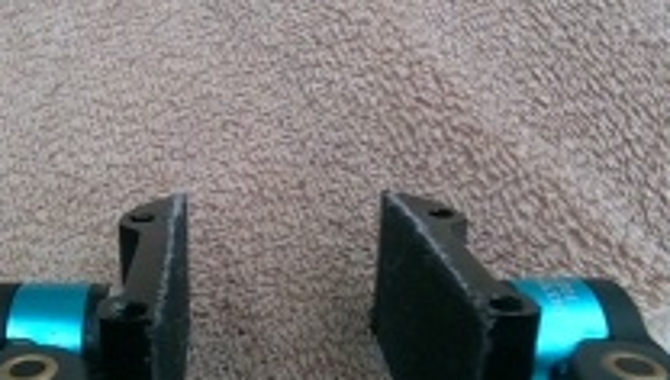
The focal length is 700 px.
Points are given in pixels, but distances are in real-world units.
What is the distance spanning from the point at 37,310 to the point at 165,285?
0.050 ft

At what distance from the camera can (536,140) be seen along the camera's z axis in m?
0.158

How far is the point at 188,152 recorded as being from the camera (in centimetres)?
15.6

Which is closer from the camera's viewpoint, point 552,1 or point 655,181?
point 655,181

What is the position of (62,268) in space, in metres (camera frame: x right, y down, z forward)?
(-0.058, 0.017, 0.141)

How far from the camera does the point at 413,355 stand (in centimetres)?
9.4

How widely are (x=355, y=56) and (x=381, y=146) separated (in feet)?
0.081

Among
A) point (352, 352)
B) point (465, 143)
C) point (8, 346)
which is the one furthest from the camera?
point (465, 143)

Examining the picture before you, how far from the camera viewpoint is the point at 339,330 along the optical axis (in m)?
0.139

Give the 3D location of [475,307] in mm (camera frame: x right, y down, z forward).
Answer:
(15, 13, 78)

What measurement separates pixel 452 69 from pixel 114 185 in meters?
0.081

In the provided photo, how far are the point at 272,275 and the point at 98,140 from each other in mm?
53

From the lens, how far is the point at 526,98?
6.45 inches

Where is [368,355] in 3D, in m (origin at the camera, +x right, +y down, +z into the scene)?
(0.006, 0.032, 0.135)

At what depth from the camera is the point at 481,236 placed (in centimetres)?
14.6

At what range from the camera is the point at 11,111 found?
16.2 centimetres

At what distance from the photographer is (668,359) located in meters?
0.077

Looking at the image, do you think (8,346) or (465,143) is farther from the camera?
(465,143)

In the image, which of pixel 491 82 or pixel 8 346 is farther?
pixel 491 82

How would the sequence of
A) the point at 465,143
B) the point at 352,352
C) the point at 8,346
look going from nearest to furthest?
the point at 8,346, the point at 352,352, the point at 465,143

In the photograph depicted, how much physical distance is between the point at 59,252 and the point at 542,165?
10.4 centimetres

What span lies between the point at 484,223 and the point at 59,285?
0.092 m

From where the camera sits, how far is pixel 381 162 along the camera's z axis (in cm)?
15.6
